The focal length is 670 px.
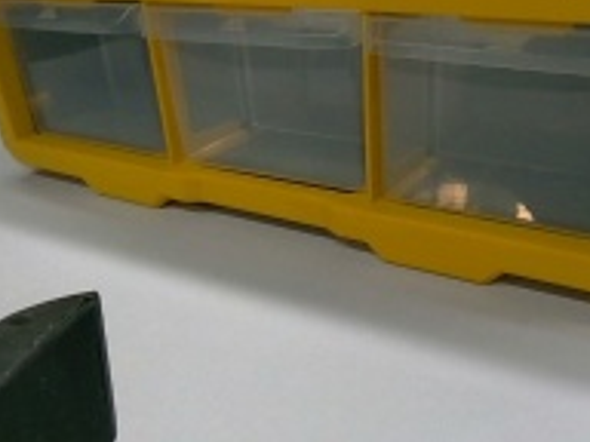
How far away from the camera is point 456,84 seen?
0.27 meters

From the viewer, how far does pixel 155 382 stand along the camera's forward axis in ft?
0.79

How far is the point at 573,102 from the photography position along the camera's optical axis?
0.792ft

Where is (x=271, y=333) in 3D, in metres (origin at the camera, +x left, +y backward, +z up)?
(0.008, -0.261, -0.044)

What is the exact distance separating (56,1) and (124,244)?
0.431 ft

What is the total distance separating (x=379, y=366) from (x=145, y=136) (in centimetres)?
20.7

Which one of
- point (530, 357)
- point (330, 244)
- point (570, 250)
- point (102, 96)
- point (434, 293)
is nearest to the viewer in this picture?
point (530, 357)

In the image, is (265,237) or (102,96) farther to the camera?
(102,96)

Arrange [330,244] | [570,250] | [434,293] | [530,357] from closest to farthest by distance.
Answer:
[530,357], [570,250], [434,293], [330,244]

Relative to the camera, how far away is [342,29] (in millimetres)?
274

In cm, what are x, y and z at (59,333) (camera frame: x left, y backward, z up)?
(2.8, -8.3, -1.4)

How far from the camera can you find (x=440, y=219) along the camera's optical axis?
28.3 cm

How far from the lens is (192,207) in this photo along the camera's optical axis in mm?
377

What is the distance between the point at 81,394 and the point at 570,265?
0.700ft

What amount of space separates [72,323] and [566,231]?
22.3 centimetres

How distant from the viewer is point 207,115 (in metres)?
0.35

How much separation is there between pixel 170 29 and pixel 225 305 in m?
0.14

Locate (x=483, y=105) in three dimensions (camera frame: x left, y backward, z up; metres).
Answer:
(-0.075, -0.263, 0.046)

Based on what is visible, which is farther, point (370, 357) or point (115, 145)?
point (115, 145)

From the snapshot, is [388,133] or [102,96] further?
[102,96]

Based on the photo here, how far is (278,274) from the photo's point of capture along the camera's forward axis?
303 mm

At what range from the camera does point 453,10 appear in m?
0.25

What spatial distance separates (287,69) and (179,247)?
100 millimetres
